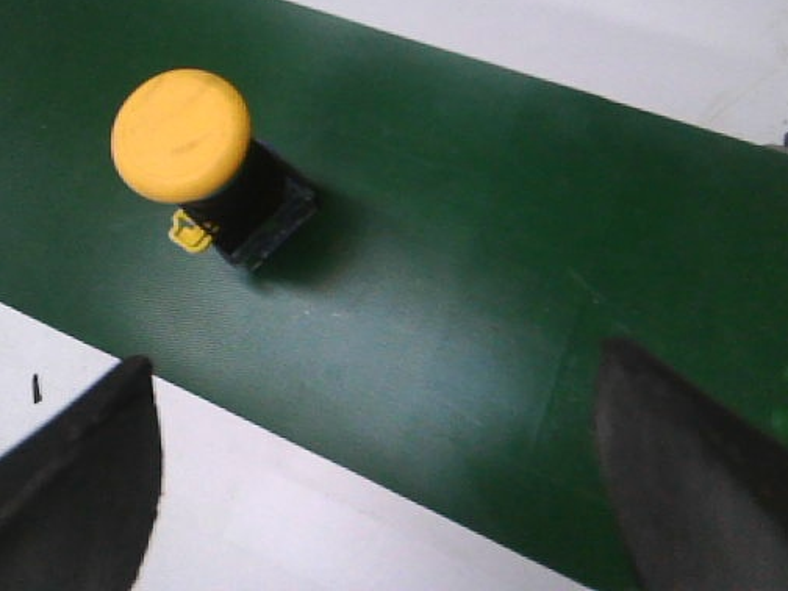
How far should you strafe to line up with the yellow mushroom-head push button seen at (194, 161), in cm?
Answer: 4.7 centimeters left.
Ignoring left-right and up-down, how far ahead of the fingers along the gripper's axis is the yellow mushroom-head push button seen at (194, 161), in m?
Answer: Approximately 0.084 meters.
